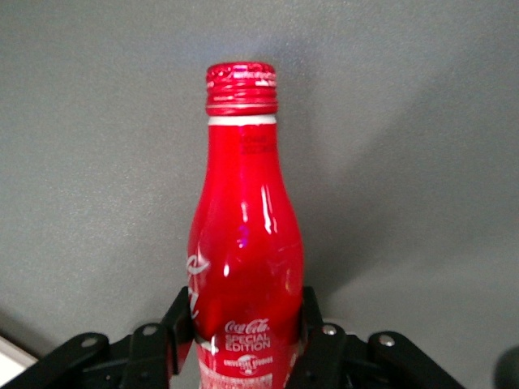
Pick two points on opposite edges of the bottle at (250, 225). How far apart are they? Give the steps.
Physical span: about 4.3 cm
Edge pixels: (191, 225), (298, 225)
Apparent span = 298 - 191 = 107 px
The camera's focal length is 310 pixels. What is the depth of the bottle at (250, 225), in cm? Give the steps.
Depth = focal length * physical span / apparent span = 310 * 4.3 / 107 = 12.5 cm
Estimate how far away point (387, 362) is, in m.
0.092
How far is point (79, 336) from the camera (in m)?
0.101
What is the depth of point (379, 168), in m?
0.143
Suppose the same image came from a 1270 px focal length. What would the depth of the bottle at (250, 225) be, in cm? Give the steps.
Depth = focal length * physical span / apparent span = 1270 * 4.3 / 107 = 51.0 cm
